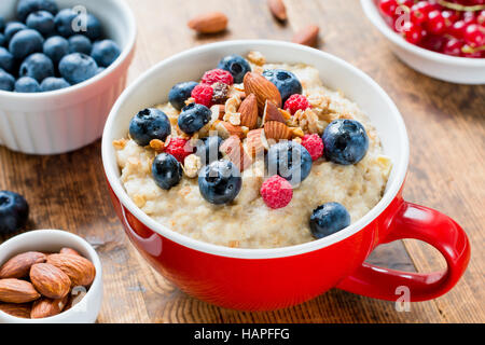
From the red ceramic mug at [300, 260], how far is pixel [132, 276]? 0.09 m
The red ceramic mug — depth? 0.30 m
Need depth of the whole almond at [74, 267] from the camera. 0.34 m
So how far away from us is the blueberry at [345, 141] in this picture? 0.32 m
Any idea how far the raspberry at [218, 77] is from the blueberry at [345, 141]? 0.06 m
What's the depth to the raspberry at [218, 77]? 0.35 m
